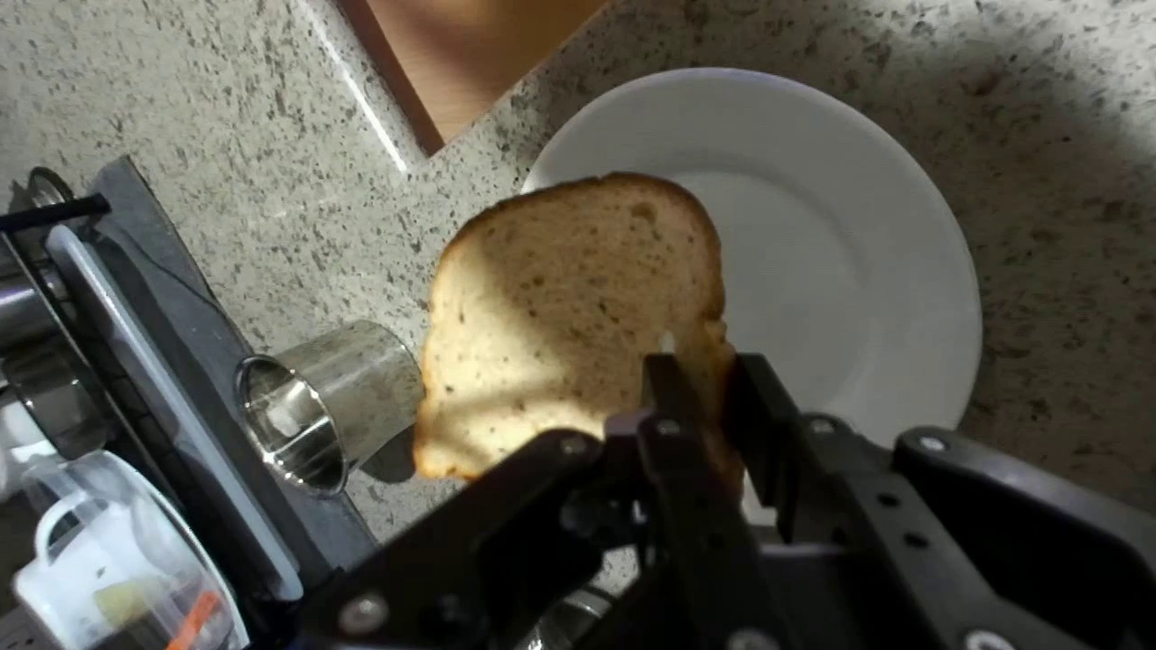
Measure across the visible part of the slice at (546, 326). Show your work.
Real span ≈ 8.1 cm
Edge pixels: (428, 321), (726, 335)
Span in pixels = sqrt((726 - 428)^2 + (335 - 321)^2) = 298 px
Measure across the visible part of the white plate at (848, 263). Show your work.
Real span ≈ 18.9 cm
Edge pixels: (613, 88), (976, 374)
Span in pixels = sqrt((976 - 613)^2 + (374 - 88)^2) = 462 px
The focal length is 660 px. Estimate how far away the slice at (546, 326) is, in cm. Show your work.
Distance from the camera = focal length * real span / span in pixels = 660 * 8.1 / 298 = 17.9 cm
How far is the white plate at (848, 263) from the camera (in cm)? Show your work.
Distance from the camera = focal length * real span / span in pixels = 660 * 18.9 / 462 = 27.0 cm
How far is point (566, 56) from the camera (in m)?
0.316
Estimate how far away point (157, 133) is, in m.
0.502
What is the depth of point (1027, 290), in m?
0.256
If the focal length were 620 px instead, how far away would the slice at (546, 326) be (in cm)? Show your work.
Distance from the camera = focal length * real span / span in pixels = 620 * 8.1 / 298 = 16.9 cm
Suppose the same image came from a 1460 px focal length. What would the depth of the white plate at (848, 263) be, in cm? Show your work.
Distance from the camera = focal length * real span / span in pixels = 1460 * 18.9 / 462 = 59.7 cm
